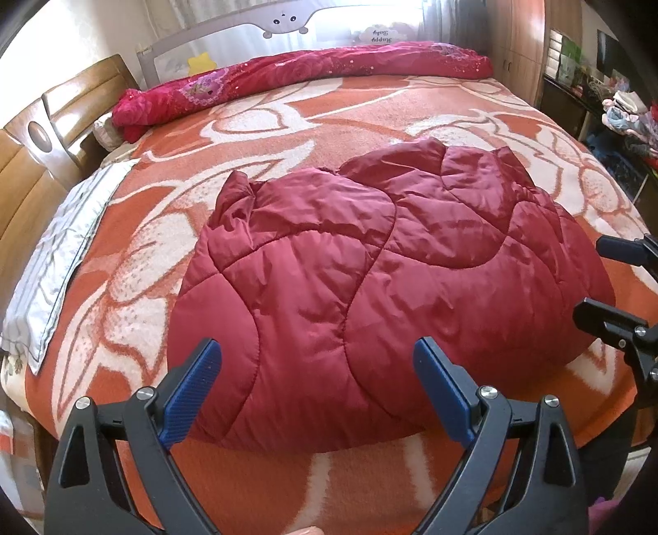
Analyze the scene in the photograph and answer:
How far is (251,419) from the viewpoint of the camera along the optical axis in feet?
0.471

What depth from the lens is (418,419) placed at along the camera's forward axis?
14.0cm

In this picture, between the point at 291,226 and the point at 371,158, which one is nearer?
the point at 291,226

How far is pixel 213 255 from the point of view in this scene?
226mm

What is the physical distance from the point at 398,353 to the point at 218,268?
0.538 feet

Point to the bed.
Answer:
[370,110]

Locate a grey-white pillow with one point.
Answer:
[54,263]

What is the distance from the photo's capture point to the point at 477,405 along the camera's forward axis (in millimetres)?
61

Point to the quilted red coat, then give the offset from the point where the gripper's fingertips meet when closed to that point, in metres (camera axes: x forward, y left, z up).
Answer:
[370, 296], offset (0.045, -0.038, 0.015)

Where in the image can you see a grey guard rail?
[230,20]

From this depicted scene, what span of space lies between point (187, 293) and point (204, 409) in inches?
4.02

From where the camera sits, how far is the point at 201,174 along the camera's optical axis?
0.505m

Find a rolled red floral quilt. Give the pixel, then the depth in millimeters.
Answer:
(309, 69), 768 millimeters

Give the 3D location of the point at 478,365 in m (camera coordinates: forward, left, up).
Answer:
(0.138, -0.111, -0.065)

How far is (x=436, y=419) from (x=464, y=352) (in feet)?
0.170

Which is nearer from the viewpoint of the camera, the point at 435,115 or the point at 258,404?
the point at 258,404

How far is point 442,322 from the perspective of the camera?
15.2 cm

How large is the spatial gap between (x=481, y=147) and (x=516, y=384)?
0.518 metres

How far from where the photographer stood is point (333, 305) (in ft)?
0.576

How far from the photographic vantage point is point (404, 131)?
486 millimetres

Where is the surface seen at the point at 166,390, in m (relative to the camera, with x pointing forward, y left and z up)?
(0.070, 0.052, -0.042)

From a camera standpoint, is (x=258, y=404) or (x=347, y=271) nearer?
(x=258, y=404)
